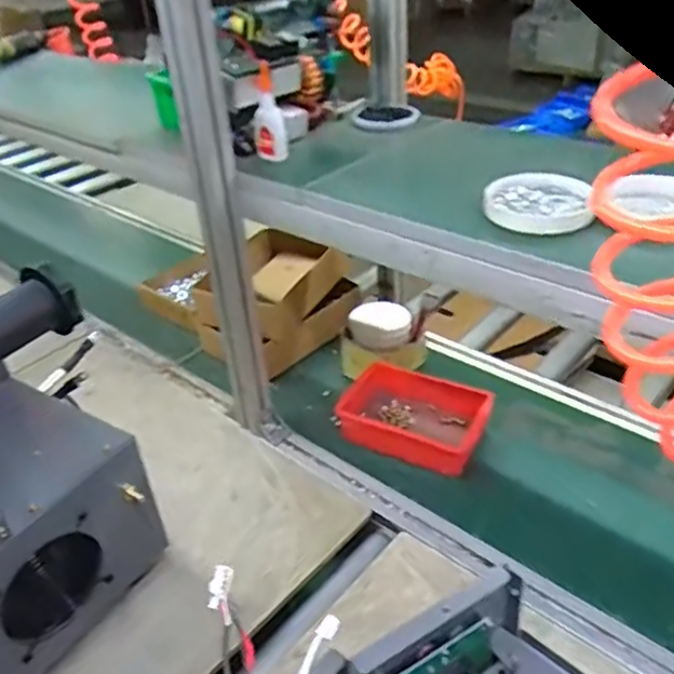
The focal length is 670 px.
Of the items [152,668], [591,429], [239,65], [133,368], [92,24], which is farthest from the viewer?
[92,24]

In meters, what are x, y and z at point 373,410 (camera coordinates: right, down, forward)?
(0.056, 0.115, 1.033)

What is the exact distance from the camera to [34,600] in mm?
655

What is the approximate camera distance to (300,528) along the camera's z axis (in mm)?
853

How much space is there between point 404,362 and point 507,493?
12.06 inches

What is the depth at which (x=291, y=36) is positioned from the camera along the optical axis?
0.858 meters

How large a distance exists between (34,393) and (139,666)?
1.099 ft

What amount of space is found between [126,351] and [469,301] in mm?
815

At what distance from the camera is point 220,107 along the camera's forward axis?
0.788 m

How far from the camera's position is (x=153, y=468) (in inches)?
36.03

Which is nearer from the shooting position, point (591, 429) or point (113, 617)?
point (113, 617)

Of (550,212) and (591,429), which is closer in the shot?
(550,212)

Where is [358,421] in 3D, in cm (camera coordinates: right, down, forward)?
(3.1, 12.4, 97.3)

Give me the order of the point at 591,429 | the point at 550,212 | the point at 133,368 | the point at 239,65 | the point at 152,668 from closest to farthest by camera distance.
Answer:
the point at 550,212, the point at 152,668, the point at 239,65, the point at 591,429, the point at 133,368

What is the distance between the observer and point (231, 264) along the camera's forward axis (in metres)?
0.891

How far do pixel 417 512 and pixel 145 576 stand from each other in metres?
0.345

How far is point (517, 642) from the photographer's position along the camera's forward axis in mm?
539

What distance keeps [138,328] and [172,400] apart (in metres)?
0.292

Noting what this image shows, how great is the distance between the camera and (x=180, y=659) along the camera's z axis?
71.6 cm

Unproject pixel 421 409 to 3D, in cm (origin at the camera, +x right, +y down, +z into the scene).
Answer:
(12.9, 11.1, 101.7)

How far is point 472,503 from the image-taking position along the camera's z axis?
0.873 meters

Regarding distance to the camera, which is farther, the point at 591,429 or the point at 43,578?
the point at 591,429

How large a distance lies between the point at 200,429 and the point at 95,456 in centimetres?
33.0
